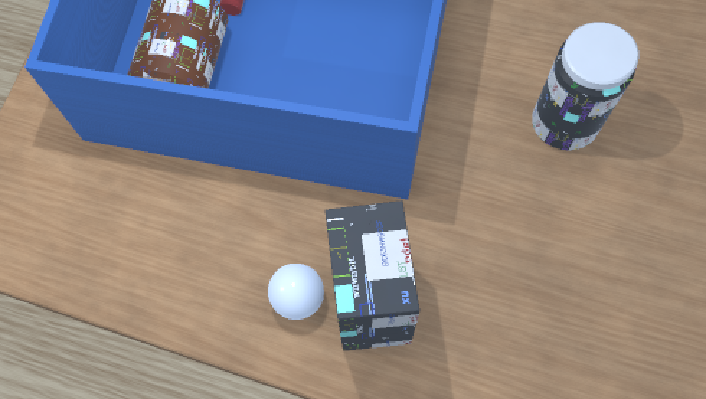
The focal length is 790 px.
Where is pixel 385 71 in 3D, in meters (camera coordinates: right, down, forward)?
(0.036, -0.147, 0.918)

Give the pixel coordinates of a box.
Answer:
(372, 275)

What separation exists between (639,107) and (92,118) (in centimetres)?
59.0

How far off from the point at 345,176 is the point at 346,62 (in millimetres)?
158

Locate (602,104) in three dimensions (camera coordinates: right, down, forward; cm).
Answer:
(23.3, -9.0, 77.8)

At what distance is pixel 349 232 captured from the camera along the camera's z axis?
692 mm

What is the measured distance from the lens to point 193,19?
0.850 m

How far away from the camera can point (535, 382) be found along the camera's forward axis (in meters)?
0.799

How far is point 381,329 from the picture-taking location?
28.50 inches

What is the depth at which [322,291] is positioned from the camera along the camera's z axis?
0.795m

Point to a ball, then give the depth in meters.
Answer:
(296, 291), 0.776 meters

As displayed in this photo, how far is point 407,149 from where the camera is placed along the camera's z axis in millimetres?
744

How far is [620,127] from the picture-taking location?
891mm

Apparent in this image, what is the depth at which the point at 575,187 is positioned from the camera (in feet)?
2.848

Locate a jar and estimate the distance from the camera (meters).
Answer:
[180,38], 0.839 meters
